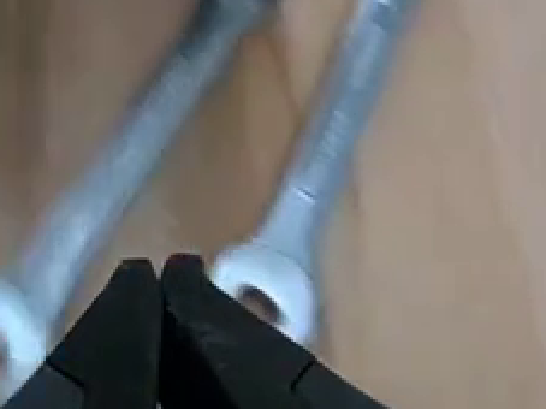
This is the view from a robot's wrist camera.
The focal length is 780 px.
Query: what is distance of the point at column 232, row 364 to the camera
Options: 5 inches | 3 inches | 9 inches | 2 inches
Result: 3 inches
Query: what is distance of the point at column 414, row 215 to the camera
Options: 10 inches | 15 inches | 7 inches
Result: 7 inches
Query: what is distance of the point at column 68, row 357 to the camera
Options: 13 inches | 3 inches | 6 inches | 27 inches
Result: 3 inches
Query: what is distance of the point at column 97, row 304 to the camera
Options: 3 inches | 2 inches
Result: 3 inches
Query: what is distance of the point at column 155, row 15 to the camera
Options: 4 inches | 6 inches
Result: 6 inches
